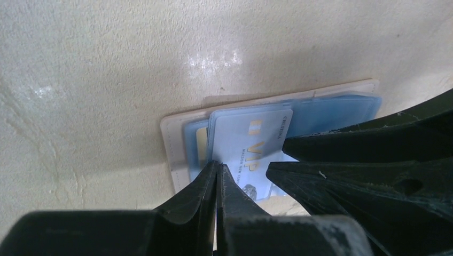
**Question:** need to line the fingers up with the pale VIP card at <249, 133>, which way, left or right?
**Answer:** Right

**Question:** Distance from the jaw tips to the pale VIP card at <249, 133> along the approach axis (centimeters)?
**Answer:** Approximately 1.9 cm

